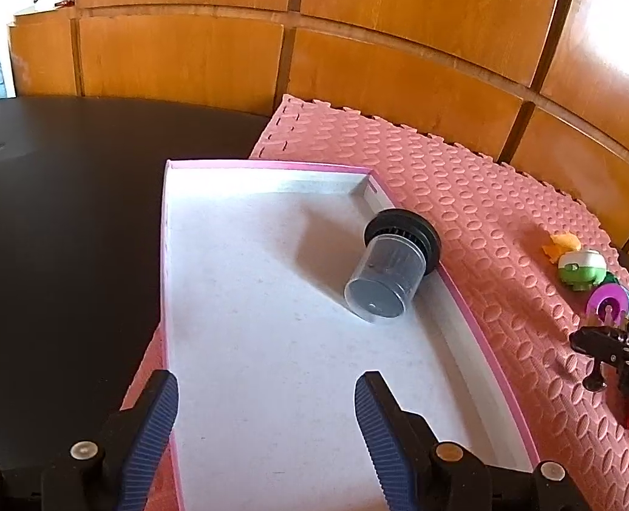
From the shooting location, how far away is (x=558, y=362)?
266mm

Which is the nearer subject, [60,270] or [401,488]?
[401,488]

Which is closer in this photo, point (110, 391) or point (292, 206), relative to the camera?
point (110, 391)

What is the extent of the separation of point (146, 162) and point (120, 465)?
387mm

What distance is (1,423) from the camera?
152mm

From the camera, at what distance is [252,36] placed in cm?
48.3

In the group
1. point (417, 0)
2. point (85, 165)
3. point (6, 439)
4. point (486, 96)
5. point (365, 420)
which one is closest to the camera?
point (365, 420)

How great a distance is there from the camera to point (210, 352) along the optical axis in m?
0.198

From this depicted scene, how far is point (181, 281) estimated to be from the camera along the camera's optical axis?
0.751ft

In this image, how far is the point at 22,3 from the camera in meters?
0.482

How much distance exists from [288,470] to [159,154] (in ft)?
1.219

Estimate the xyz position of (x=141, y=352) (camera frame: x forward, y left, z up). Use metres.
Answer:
(0.212, 0.109, -0.061)

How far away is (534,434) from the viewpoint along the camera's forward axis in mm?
210

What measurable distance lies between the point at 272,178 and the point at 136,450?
0.271 metres

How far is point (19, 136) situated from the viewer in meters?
0.411

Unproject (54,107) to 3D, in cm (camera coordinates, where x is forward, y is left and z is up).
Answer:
(49.5, 43.6, 26.8)

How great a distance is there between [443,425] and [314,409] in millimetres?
82

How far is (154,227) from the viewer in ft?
0.995

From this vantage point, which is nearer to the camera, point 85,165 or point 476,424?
point 476,424

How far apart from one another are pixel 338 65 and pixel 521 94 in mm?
289

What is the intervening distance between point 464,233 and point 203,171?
26.0 centimetres

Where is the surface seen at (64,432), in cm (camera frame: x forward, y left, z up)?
(16.2, 14.2, -10.2)

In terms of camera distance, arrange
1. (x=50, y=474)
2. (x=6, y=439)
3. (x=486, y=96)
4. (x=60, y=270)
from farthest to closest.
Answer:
(x=486, y=96)
(x=60, y=270)
(x=6, y=439)
(x=50, y=474)
